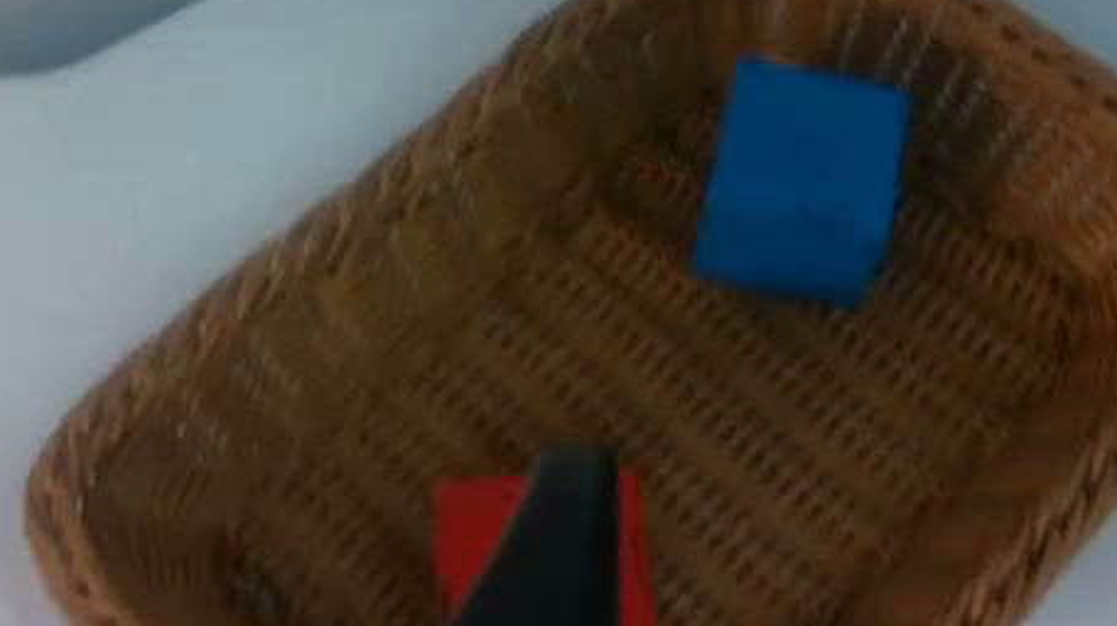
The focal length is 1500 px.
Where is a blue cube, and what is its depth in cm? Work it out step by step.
Pixel: (801, 202)
Opposite edges: (782, 289), (824, 75)
Size in pixels = sqrt((824 - 782)**2 + (289 - 75)**2) = 218 px
Real size ~ 6.3 cm
Depth = focal length * real size / size in pixels = 1500 * 6.3 / 218 = 43.3 cm
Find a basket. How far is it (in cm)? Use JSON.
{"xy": [877, 477], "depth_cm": 41.5}
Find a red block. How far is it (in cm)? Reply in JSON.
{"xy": [472, 509], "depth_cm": 35.8}
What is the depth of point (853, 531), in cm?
40.8
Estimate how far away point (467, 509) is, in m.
0.358
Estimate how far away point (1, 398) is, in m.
0.432
